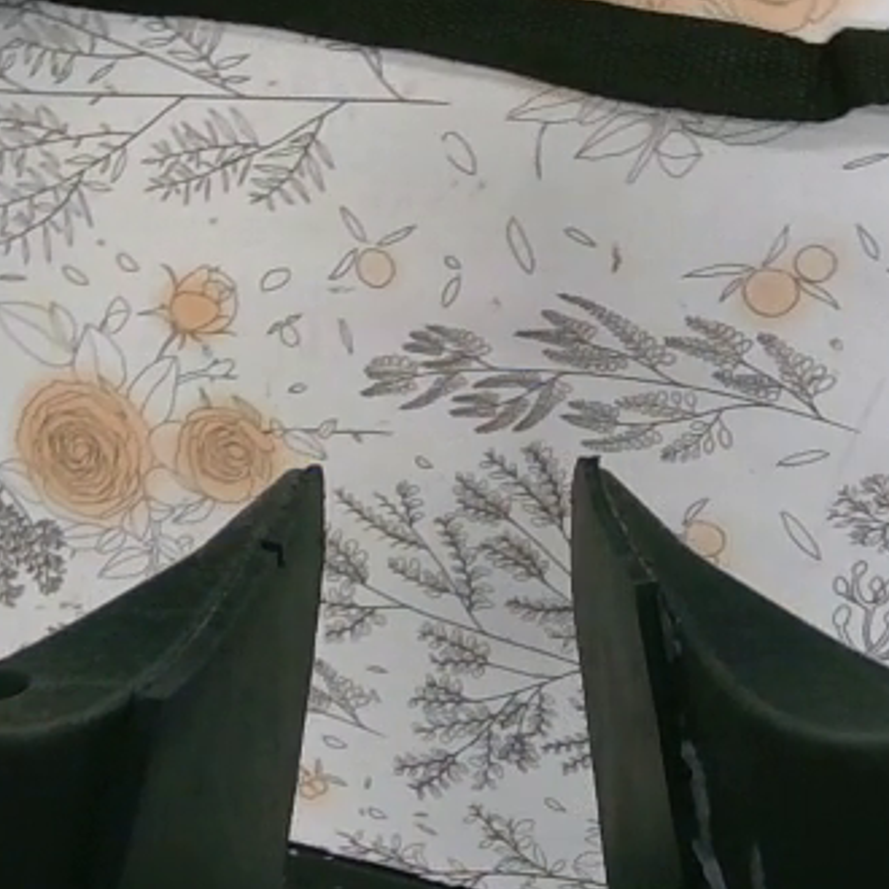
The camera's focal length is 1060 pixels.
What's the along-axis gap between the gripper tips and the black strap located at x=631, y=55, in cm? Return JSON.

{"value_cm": 11.0}

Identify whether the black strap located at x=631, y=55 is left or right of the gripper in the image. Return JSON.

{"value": "right"}

